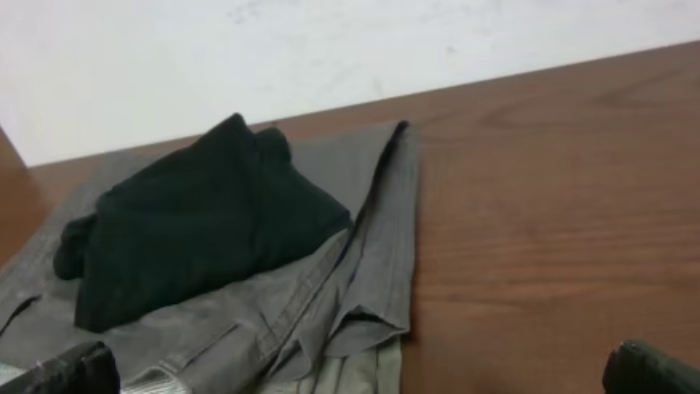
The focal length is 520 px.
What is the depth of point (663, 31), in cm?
55.9
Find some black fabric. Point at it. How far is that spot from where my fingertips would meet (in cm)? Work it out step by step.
Where the fingertips would meet: at (359, 369), depth ≈ 9.5 cm
Black fabric: at (217, 215), depth ≈ 33.7 cm
Ahead = object depth - fingertip depth = 33.7 - 9.5 = 24.2 cm
Right of the fingertips ≈ -9.4 cm
Down from the fingertips ≈ -1.4 cm
Total distance = √(ahead² + right² + down²) = √(24.2² + (-9.4)² + (-1.4)²) = 26.0 cm
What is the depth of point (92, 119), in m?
0.64
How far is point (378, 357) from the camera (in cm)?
28.8
